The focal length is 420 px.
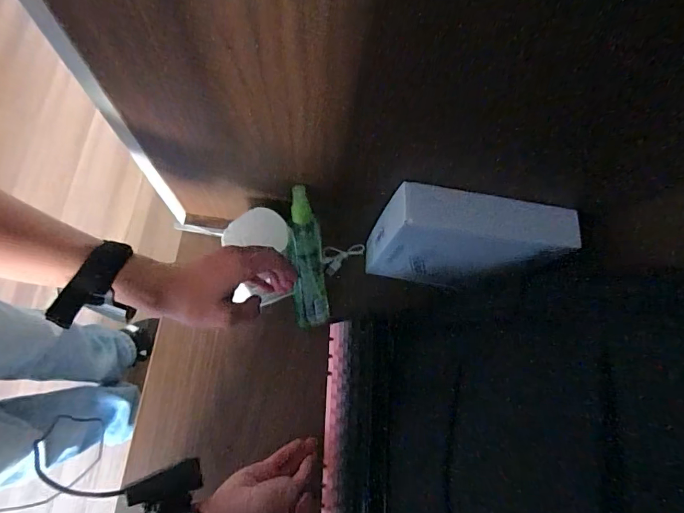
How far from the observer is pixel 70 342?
2.779 ft

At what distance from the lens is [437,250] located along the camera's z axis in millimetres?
508

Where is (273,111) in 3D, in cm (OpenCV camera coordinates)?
(-6.0, -12.6, 36.2)

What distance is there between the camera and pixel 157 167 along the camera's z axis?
1.616 feet

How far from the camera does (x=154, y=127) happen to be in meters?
0.399

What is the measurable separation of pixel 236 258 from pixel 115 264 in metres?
0.106

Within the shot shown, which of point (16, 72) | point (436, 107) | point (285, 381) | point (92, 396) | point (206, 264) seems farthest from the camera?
point (16, 72)

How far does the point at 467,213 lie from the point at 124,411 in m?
0.966

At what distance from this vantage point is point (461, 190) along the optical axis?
45.1 centimetres

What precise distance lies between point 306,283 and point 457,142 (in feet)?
0.850

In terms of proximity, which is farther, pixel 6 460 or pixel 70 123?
pixel 70 123

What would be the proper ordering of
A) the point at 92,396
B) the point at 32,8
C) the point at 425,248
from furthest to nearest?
the point at 92,396
the point at 425,248
the point at 32,8

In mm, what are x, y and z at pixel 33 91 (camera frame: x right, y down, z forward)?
(-1028, -552, 1391)

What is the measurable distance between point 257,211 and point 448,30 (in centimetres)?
32.1

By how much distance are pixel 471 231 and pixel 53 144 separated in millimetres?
1524

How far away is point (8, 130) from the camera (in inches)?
55.44

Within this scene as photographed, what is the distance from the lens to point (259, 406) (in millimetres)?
568

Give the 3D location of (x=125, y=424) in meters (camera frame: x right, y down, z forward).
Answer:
(-0.529, 0.411, 1.019)

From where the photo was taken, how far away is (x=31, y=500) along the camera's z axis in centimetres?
81.7

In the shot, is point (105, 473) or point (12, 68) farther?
point (12, 68)

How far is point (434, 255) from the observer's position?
0.520 metres

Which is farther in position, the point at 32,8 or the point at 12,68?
the point at 12,68

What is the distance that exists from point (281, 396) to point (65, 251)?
1.096 feet
